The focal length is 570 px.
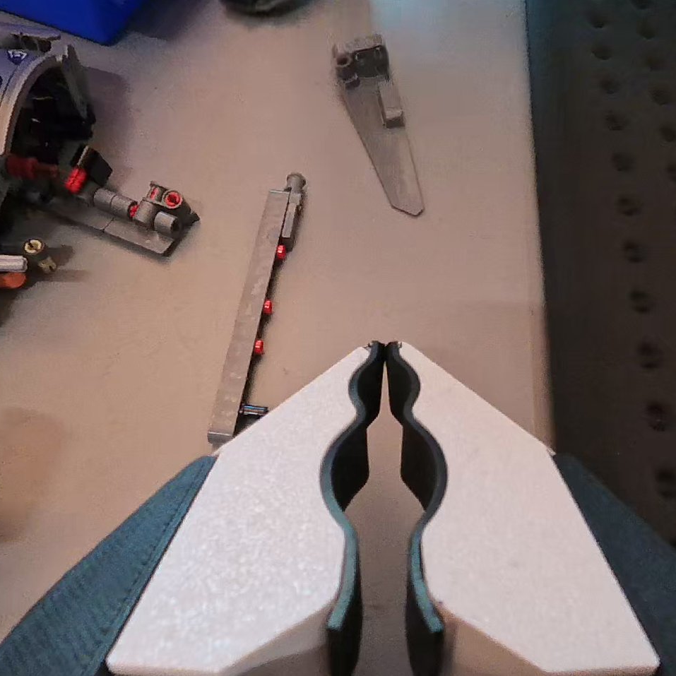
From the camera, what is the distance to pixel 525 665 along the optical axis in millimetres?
58

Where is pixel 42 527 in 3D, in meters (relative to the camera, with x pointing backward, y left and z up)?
(-0.168, 0.085, -0.056)

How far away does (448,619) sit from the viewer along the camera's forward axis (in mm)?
64

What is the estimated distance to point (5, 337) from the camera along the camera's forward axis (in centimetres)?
20.0

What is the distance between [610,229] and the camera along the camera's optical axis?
8.08 inches

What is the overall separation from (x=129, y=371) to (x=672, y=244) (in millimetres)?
196

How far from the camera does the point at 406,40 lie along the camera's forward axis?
0.29m

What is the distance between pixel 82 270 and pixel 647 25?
10.42 inches

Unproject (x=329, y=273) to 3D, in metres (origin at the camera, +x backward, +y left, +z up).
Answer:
(-0.218, 0.002, 0.022)

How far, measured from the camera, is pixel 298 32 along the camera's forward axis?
286mm

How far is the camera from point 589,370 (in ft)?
0.59

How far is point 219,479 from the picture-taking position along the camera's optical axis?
0.09m

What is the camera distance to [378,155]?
9.77 inches

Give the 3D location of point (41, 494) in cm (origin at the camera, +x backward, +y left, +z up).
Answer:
(-17.3, 8.7, -4.8)
